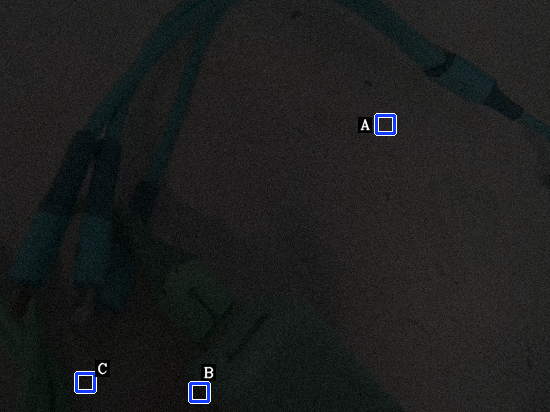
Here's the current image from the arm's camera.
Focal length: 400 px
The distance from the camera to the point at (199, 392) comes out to 10.6 cm.
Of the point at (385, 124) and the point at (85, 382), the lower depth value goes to the point at (85, 382).
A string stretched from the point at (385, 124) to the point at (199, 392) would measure 10.5 cm.
